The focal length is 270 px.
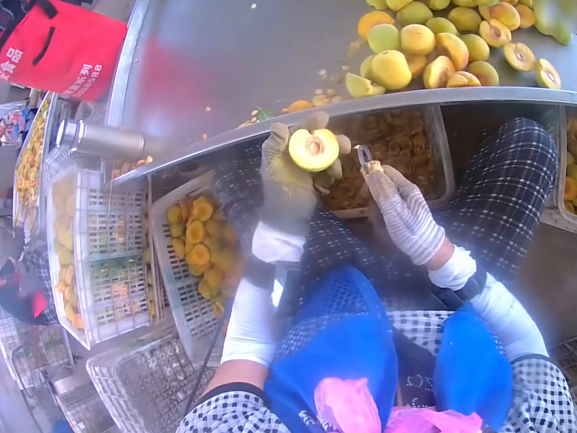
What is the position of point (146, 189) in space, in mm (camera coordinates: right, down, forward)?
(-475, -92, 805)

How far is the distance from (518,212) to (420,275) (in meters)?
0.177

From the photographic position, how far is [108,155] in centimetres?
63.7

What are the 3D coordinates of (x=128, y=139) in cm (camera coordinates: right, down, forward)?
(-44.3, -21.3, 62.1)

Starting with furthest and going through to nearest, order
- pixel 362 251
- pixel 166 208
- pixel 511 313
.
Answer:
pixel 166 208 > pixel 362 251 > pixel 511 313

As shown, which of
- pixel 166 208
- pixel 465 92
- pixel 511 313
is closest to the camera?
pixel 511 313

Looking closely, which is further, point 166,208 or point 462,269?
point 166,208

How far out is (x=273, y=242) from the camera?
33.6 cm

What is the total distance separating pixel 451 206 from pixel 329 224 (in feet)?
0.678

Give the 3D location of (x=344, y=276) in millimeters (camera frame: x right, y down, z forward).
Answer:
(63, 68, 299)

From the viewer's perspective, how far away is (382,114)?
64.4 cm

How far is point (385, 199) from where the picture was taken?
27.3 centimetres

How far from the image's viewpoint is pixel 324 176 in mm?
354

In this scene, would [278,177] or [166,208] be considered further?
[166,208]

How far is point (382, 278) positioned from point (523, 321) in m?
0.224

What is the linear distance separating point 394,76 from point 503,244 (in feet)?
0.934

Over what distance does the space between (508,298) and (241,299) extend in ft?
1.187

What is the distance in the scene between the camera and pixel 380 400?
0.163 m

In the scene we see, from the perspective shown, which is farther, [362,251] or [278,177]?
[362,251]

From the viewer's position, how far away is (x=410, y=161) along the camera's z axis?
62.9 cm

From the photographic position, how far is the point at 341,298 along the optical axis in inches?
10.75

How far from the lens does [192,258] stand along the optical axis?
2.631ft

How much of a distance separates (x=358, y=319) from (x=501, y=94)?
1.207 ft
